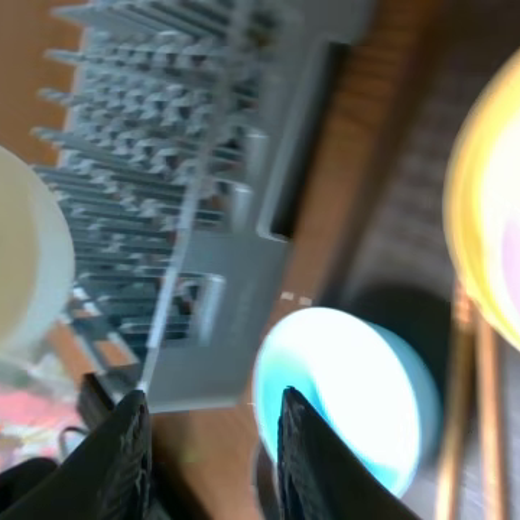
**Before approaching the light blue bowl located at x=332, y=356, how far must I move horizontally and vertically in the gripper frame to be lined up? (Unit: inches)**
Go 3.3 inches to the right and 4.9 inches down.

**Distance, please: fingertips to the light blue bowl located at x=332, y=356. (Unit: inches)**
My estimate: 9.6 inches.

